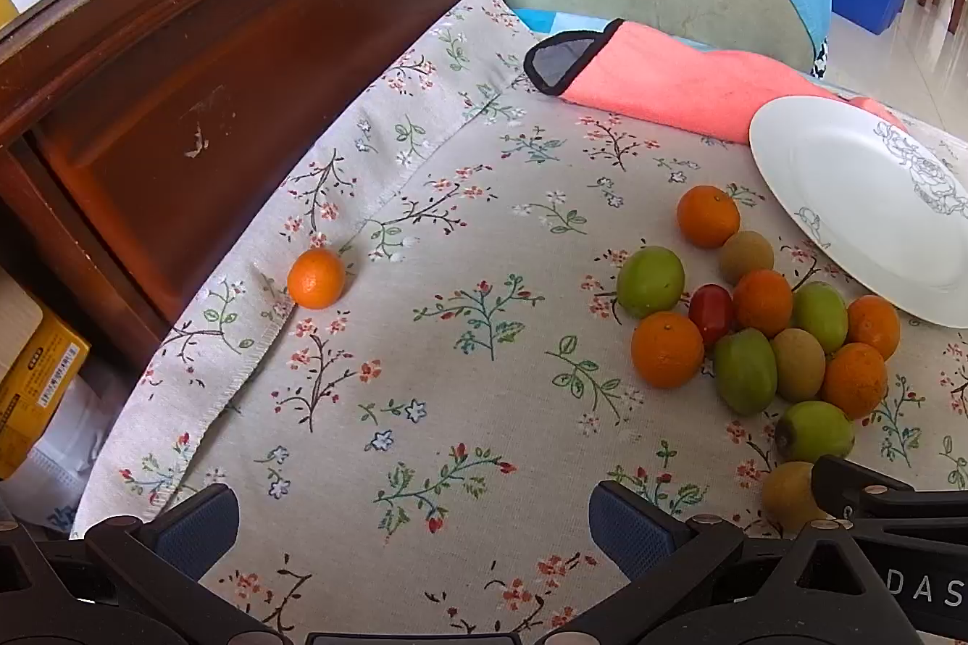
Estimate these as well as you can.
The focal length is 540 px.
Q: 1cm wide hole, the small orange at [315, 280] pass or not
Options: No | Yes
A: No
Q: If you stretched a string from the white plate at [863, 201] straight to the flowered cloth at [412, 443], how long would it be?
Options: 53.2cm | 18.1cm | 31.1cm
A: 31.1cm
